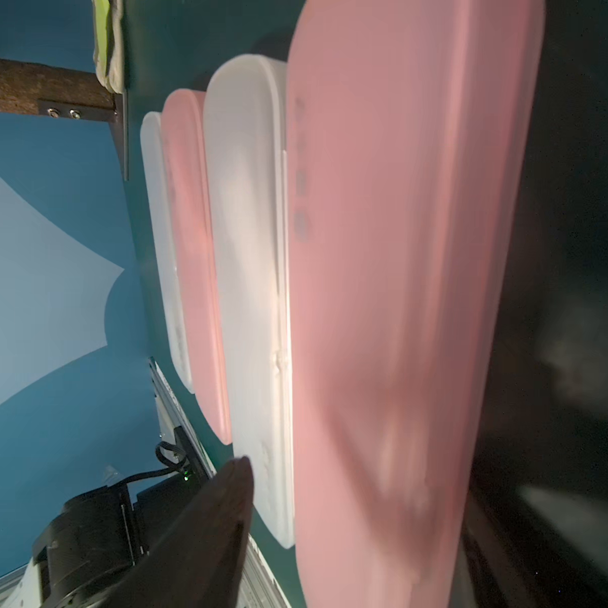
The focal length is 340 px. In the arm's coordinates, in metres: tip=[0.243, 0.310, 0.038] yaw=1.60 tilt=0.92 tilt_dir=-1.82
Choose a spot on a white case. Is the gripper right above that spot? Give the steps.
White case: at (158, 197)
Spot straight below the gripper: (351, 473)
Offset right in the image ≈ -0.240 m
Offset up in the image ≈ 0.070 m
Image right, in the arm's axes = (cos(yaw), sin(yaw)) = (cos(1.60), sin(1.60)) = (-0.029, 1.000)
Image up, in the arm's axes = (-sin(yaw), cos(yaw)) = (-1.000, -0.029)
Move = offset right * image right + offset up * image up = -0.240 * (-0.029, 1.000) + 0.070 * (-1.000, -0.029) = (-0.063, -0.242) m
Target = tip + move = (0.243, 0.310) + (-0.063, -0.242) = (0.180, 0.068) m
Distance to move = sqrt((-0.063)^2 + (-0.242)^2) = 0.250 m
Lined up (within 0.02 m)? 0.250 >= 0.02, so no
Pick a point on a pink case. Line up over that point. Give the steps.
Pink case: at (182, 134)
Spot straight below the gripper: (351, 473)
Offset right in the image ≈ -0.155 m
Offset up in the image ≈ 0.103 m
Image right, in the arm's axes = (cos(yaw), sin(yaw)) = (cos(1.60), sin(1.60)) = (-0.029, 1.000)
Image up, in the arm's axes = (-sin(yaw), cos(yaw)) = (-1.000, -0.029)
Move = offset right * image right + offset up * image up = -0.155 * (-0.029, 1.000) + 0.103 * (-1.000, -0.029) = (-0.099, -0.158) m
Target = tip + move = (0.243, 0.310) + (-0.099, -0.158) = (0.144, 0.152) m
Distance to move = sqrt((-0.099)^2 + (-0.158)^2) = 0.186 m
Already lined up (within 0.02 m)? 0.186 >= 0.02, so no
